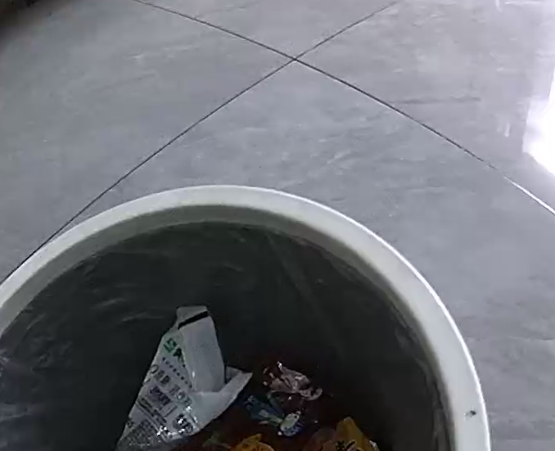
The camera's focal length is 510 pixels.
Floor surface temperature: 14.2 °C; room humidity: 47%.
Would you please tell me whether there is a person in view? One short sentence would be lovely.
No, there is no person in view.
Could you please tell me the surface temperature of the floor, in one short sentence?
The floor's surface temperature is 14.2 °C.
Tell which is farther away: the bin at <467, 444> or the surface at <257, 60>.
the surface at <257, 60>
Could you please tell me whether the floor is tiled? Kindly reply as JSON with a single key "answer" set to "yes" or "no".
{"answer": "yes"}
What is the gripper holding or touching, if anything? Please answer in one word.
Nothing
